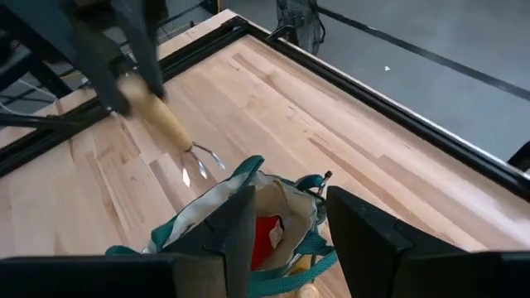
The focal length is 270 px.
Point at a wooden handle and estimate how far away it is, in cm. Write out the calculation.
Position in the image: (147, 107)
Edges: (147, 120), (164, 104)
Apparent span = √((164 − 147)² + (120 − 104)²) = 23 px
Real span ≈ 1.5 cm
Depth = focal length × real span / apparent span = 270 × 1.5 / 23 = 17.6 cm
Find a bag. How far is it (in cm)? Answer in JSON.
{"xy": [286, 199], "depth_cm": 30.6}
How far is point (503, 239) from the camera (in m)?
0.353
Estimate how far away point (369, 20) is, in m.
2.173
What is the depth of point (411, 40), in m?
1.926
